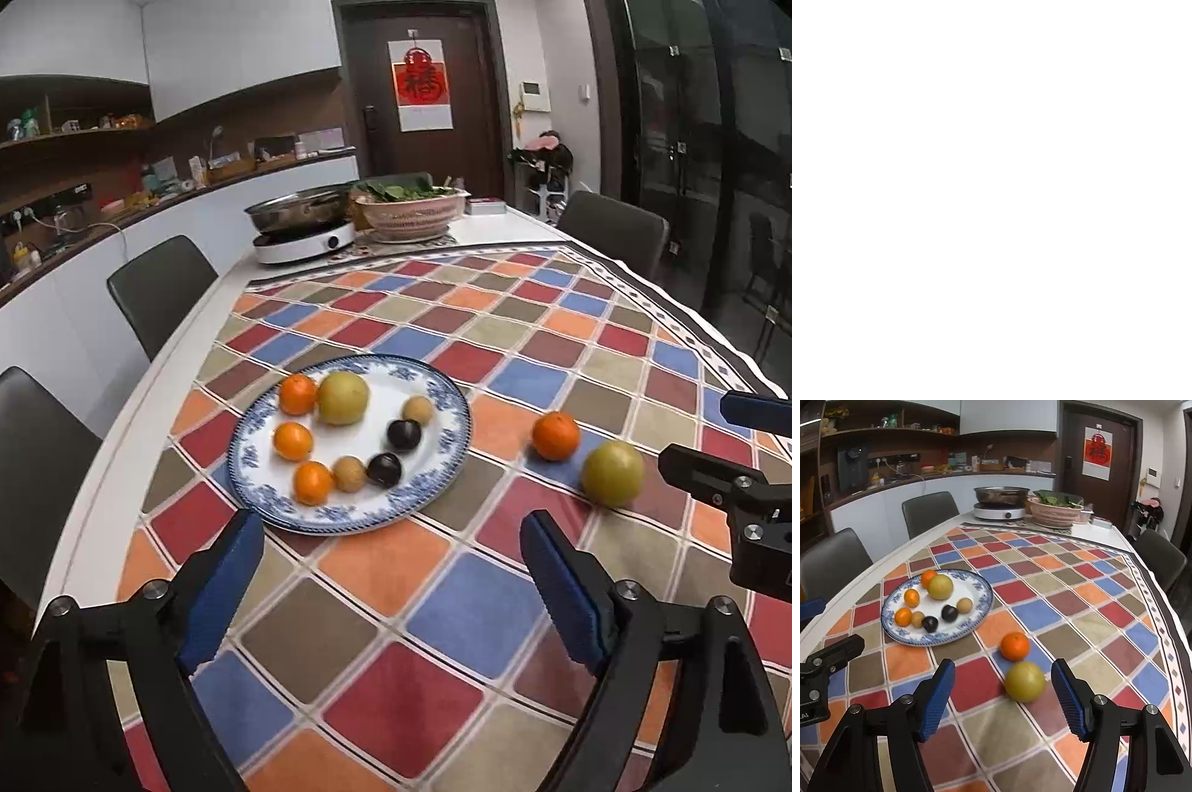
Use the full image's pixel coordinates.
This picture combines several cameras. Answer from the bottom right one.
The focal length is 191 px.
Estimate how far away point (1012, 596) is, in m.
0.366
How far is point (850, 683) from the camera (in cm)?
20.5
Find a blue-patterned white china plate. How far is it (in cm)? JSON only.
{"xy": [982, 590], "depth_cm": 36.4}
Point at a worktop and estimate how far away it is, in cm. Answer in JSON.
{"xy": [1093, 534], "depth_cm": 73.5}
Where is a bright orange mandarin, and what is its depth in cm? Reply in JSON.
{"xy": [1014, 646], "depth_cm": 24.4}
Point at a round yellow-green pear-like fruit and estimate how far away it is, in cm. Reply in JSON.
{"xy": [1025, 685], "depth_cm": 19.3}
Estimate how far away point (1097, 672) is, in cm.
24.0
